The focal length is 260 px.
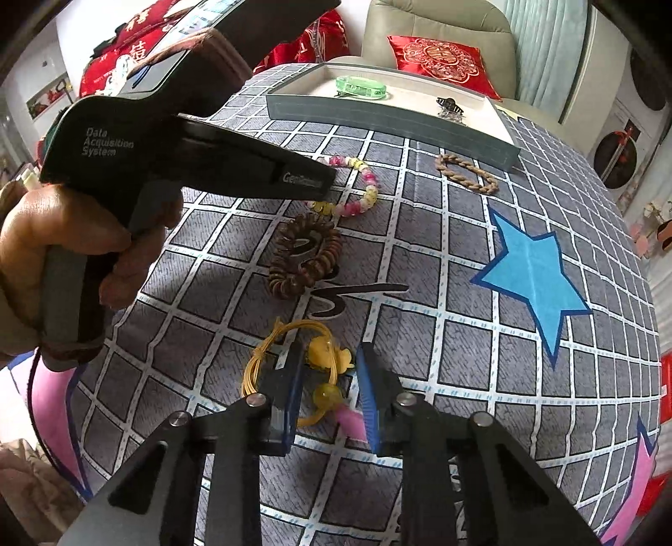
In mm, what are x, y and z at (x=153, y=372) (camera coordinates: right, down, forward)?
(-105, 51, 122)

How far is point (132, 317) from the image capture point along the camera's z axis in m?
0.139

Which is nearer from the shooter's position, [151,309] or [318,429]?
[318,429]

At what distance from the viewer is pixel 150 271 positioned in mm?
156

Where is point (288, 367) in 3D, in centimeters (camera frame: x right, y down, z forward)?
(-1.6, 3.2, 9.9)

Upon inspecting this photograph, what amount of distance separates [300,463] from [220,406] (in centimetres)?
5.0

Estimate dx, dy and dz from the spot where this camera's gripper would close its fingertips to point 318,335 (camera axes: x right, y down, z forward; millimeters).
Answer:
(-7, -11, 6)

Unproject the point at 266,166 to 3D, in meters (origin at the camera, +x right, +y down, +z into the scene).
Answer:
(-0.022, -0.043, 0.083)

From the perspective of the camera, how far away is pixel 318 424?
0.111 m

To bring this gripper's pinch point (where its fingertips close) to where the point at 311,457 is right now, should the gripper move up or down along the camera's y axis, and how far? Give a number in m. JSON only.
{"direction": "down", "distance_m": 0.044}

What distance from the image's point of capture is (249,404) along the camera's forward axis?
2.97 inches

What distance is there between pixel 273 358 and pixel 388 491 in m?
0.091

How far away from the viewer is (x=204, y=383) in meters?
0.121

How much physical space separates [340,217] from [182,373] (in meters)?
0.143

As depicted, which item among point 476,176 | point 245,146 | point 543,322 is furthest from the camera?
point 476,176

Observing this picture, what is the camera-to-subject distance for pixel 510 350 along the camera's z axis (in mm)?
127

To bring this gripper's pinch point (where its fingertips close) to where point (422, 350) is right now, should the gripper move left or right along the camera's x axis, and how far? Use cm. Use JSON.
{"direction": "right", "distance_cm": 4.9}

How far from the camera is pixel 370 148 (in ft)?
0.734

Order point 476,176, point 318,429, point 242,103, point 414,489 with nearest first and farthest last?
1. point 414,489
2. point 318,429
3. point 476,176
4. point 242,103

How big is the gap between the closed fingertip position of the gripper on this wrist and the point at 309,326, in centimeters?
2.0

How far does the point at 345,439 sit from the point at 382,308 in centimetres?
7.3

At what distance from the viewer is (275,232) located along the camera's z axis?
6.69 inches

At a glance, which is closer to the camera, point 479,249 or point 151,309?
point 151,309

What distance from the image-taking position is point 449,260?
0.159 m

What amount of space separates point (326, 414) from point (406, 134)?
26.7cm

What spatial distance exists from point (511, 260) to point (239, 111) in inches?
14.84

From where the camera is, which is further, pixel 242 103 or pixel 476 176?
pixel 242 103
